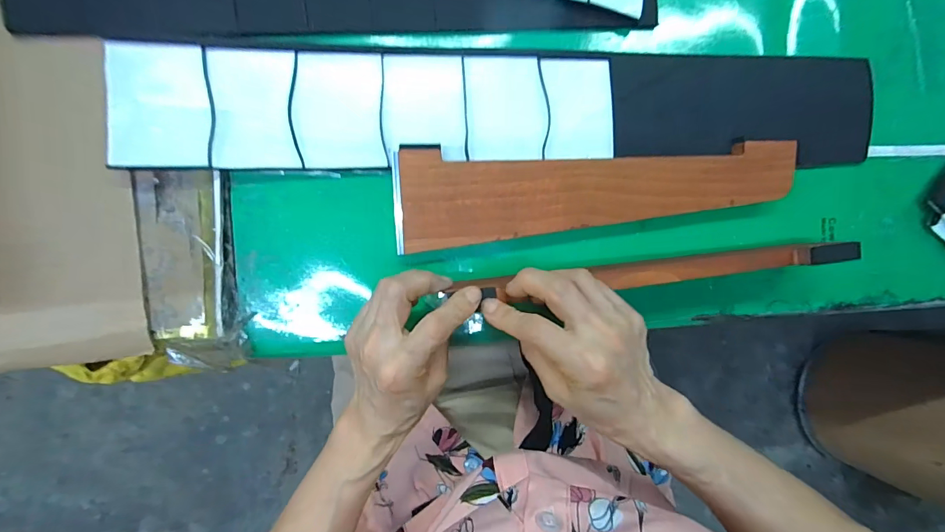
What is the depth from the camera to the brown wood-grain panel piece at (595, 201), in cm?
34.3
